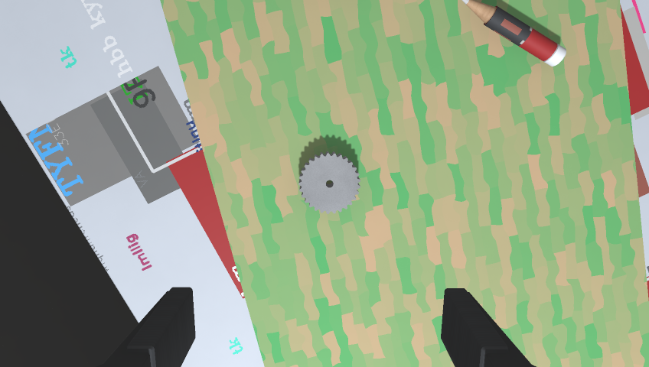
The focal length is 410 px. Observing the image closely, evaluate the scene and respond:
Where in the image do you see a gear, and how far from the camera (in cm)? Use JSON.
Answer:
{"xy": [333, 191], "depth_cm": 35.0}

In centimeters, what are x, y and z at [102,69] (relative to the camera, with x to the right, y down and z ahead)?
(-18.7, -9.6, 34.5)

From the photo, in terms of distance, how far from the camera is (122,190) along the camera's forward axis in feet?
1.193

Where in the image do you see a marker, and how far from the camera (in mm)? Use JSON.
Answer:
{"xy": [518, 32], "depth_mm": 331}

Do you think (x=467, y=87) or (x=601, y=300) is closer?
(x=467, y=87)

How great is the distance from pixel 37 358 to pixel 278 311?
1.506ft

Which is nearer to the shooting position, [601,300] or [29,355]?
[601,300]

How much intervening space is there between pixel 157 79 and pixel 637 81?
16.34 inches

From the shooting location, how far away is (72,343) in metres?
0.676

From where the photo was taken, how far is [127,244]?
37.2 cm

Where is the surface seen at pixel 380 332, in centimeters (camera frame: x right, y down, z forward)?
(5.4, 14.2, 39.2)

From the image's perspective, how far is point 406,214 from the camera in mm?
372

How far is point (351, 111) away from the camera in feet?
1.165

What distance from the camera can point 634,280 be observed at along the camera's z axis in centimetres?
38.9

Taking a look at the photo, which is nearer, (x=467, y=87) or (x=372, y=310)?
(x=467, y=87)

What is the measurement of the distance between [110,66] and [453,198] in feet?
1.043

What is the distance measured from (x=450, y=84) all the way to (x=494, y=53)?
1.77 inches

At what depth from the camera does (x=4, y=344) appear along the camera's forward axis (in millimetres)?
568

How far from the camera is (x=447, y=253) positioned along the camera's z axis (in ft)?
1.246
